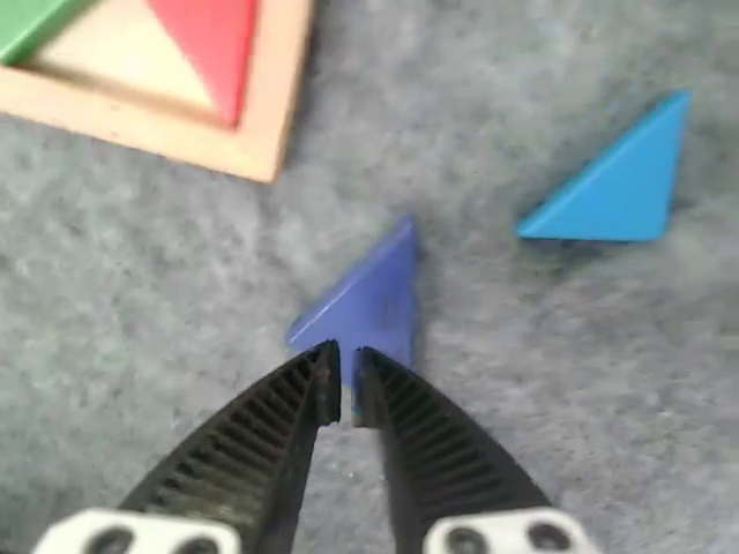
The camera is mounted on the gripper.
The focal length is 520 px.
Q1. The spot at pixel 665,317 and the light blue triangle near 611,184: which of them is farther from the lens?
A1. The spot at pixel 665,317 is the farther one.

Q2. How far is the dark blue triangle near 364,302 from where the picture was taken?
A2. 14.0 centimetres or so.

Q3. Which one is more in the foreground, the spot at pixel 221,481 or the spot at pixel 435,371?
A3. Should be the spot at pixel 221,481.

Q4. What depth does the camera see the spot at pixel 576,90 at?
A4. 12.2 centimetres.

